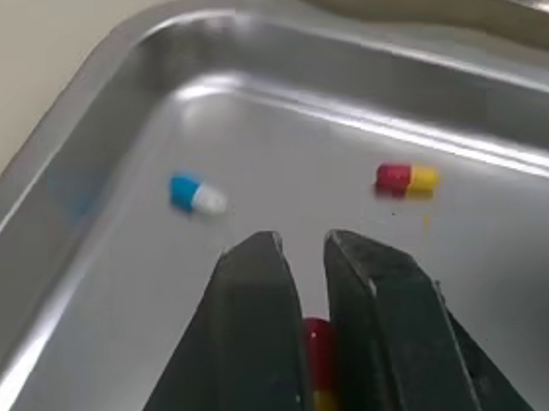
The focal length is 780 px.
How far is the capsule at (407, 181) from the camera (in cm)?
25.6
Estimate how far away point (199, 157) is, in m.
0.260
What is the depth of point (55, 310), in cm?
21.7
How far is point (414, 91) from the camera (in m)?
0.269
